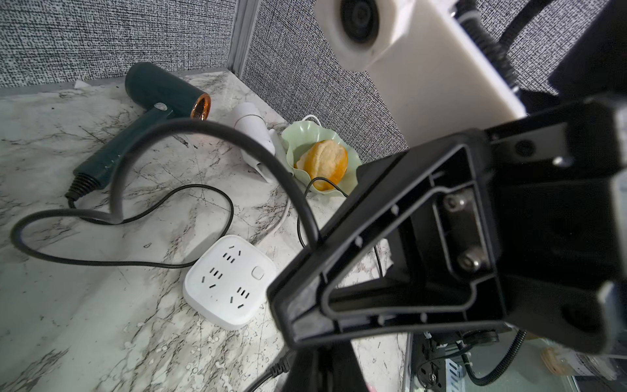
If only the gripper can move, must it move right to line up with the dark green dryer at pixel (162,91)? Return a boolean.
false
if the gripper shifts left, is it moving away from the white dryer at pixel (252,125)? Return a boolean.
false
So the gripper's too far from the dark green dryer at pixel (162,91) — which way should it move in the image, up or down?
up
